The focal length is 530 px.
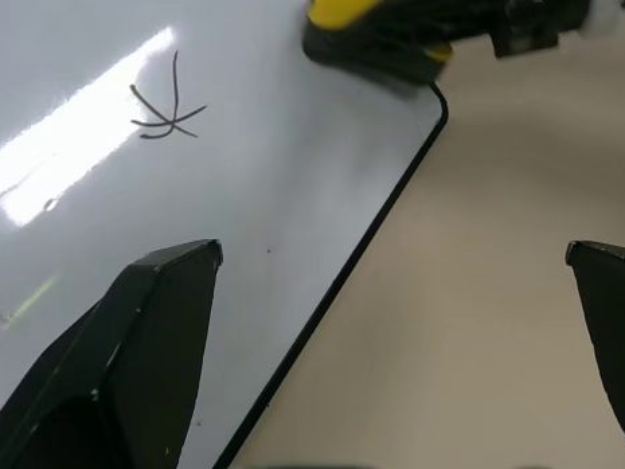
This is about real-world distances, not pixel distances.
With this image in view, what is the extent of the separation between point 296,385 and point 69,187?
0.359 ft

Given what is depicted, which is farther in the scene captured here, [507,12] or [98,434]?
[507,12]

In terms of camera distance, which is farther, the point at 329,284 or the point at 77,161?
the point at 329,284

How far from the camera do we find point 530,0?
0.19 metres

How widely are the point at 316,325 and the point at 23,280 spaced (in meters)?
0.11

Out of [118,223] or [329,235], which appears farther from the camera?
[329,235]

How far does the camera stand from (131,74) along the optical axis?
0.20 meters

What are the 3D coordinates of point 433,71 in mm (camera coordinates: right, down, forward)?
(57, -77, 246)

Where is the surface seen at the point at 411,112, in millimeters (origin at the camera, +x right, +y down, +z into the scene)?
(53, -66, 279)

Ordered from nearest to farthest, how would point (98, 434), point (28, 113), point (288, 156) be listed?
point (98, 434) → point (28, 113) → point (288, 156)

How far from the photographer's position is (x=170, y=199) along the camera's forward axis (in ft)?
0.65

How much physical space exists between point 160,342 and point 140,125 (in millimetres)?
140

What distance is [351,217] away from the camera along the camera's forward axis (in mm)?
244

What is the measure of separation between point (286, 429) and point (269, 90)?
5.47 inches

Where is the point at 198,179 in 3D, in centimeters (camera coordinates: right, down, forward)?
(-4.3, -2.1, 20.5)

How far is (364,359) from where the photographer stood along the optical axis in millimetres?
216

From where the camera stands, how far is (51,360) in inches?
2.62

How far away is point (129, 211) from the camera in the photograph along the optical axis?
0.19 metres

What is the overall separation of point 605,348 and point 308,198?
0.16 metres

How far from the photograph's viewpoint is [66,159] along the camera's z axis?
181mm

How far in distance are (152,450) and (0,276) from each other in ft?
0.39

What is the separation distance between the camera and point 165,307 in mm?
77

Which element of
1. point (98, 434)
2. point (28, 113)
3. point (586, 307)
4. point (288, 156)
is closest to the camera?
point (98, 434)
